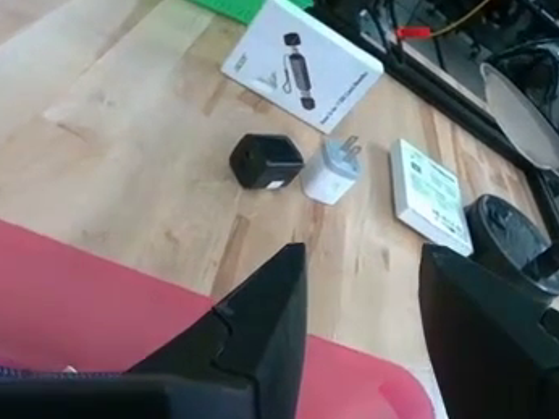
How far is the small white box at (428, 199) laterally from where the fingertips are in metres? A rough figure will do. 0.09 right
What distance along the pointing axis separates the jaws from the small white box at (428, 199) in metres? A rough figure will do. Digits only. 0.36
